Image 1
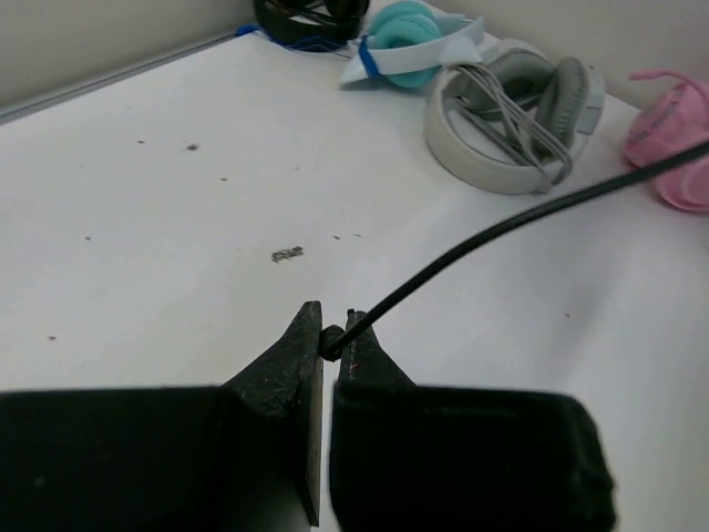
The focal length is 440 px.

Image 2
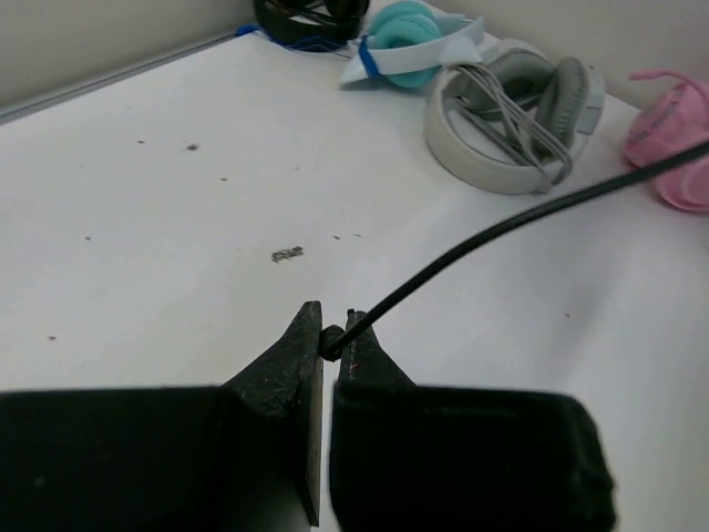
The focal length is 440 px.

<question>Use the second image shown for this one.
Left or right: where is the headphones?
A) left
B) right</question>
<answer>B) right</answer>
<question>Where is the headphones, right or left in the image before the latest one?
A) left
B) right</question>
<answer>B) right</answer>
